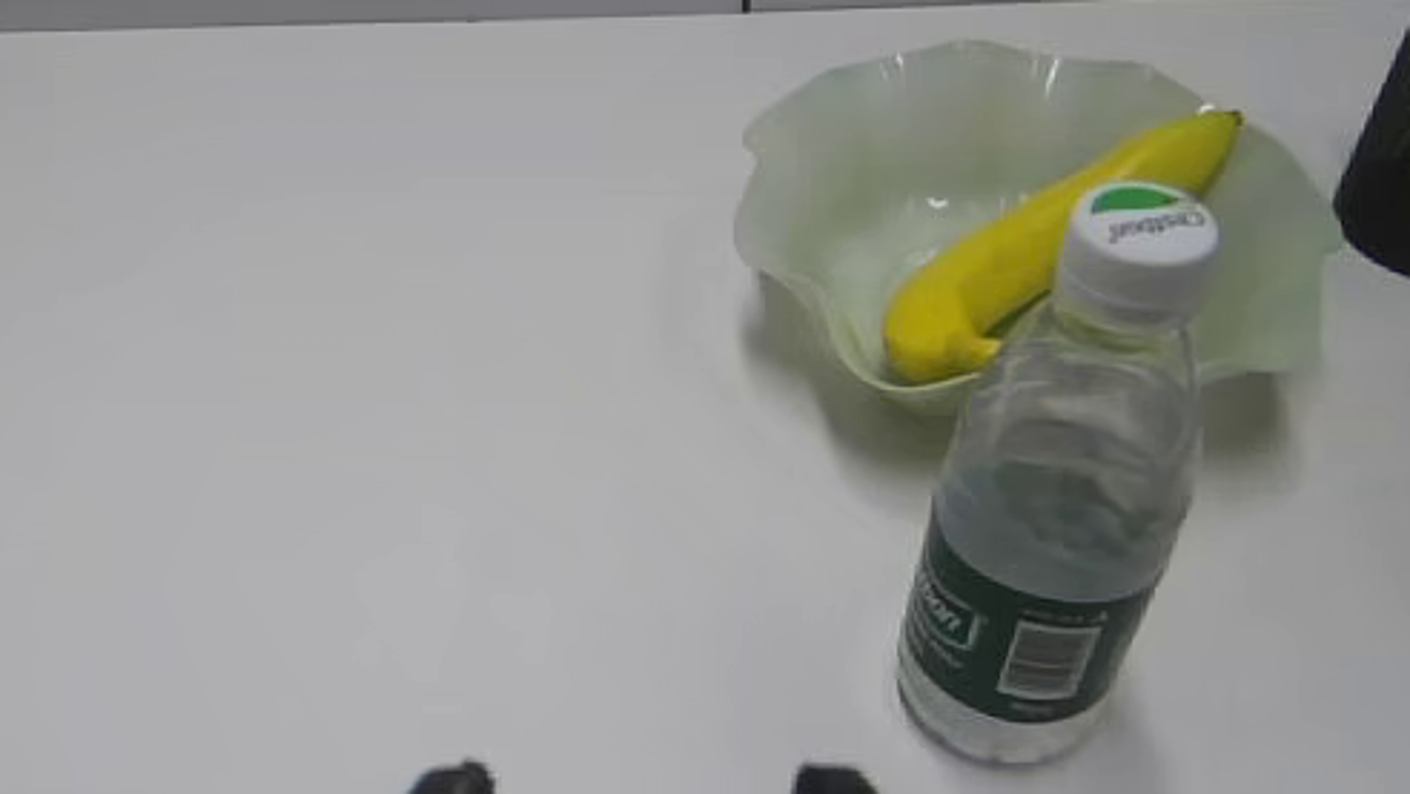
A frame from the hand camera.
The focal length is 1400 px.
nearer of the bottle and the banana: The bottle
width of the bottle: 5.5 centimeters
